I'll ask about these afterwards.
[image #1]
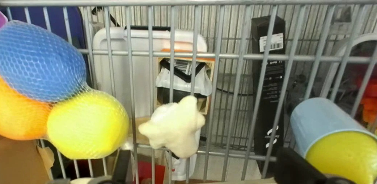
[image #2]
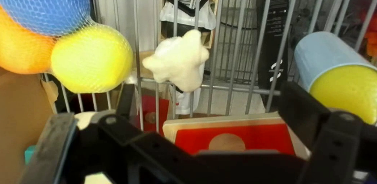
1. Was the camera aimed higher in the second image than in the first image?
no
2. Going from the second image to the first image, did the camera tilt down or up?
up
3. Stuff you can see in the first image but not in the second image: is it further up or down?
up
